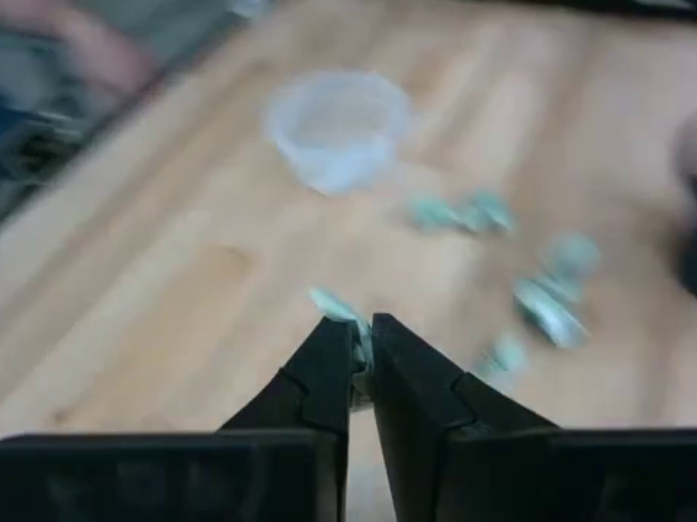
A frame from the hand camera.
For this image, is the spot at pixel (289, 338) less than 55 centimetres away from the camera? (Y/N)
Y.
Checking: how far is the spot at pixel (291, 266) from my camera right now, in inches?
13.8 inches or so.
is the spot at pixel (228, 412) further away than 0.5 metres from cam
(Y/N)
N.
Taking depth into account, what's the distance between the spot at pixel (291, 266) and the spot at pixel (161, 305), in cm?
Somewhere around 9.8 centimetres.
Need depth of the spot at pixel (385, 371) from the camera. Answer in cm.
Maybe 8.7 centimetres.
